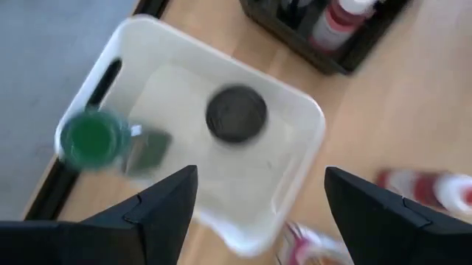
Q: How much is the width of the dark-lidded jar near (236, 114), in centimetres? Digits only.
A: 4.2
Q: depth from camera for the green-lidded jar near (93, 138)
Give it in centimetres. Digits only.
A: 16.1
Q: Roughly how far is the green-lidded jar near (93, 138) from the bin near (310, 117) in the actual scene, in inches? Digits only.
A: 6.8
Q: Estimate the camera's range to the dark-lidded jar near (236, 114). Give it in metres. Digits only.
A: 0.165
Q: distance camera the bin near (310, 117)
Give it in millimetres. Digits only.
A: 213
